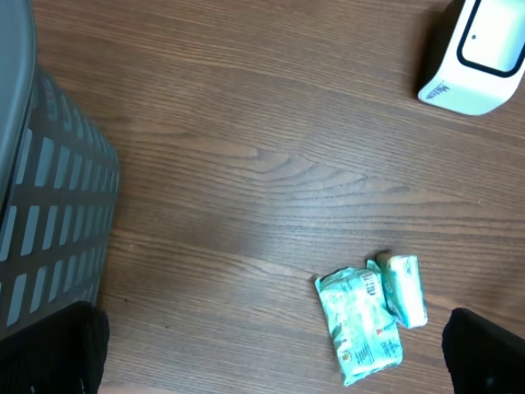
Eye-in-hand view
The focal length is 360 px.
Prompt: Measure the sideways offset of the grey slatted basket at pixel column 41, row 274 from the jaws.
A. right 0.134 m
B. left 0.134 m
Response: B

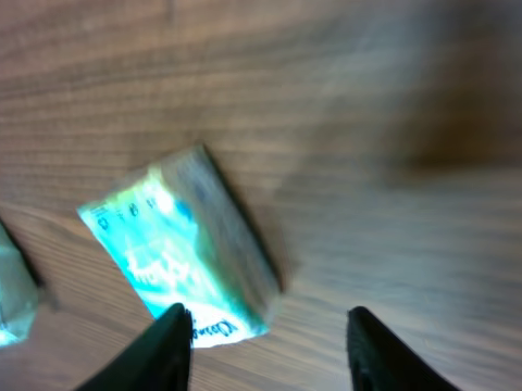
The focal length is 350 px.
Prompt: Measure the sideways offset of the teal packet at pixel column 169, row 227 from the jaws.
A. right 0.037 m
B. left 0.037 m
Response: B

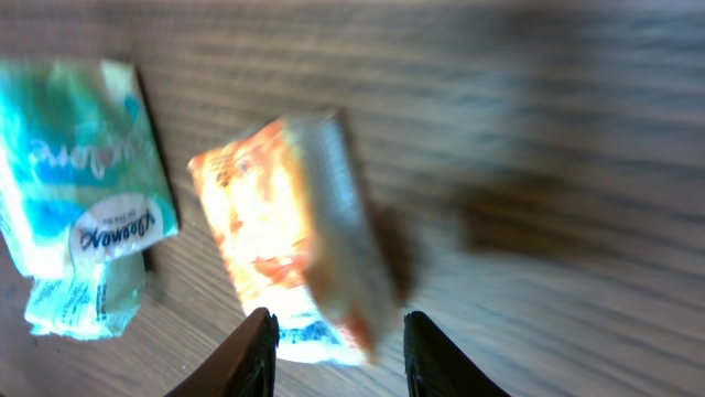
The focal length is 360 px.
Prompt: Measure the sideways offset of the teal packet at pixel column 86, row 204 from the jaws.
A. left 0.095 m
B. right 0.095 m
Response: A

